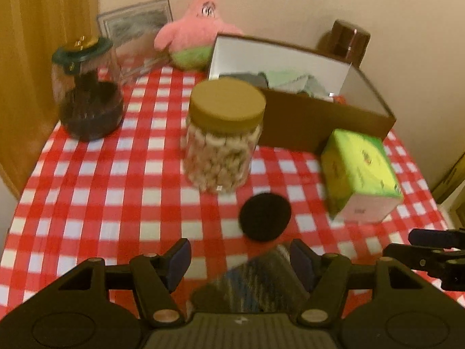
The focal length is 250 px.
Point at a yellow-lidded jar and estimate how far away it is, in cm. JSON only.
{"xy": [227, 107], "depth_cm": 28.1}
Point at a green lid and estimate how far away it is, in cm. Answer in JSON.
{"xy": [86, 48], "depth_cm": 28.3}
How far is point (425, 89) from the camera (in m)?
0.81
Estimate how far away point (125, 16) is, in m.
0.43
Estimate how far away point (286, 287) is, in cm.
27.3
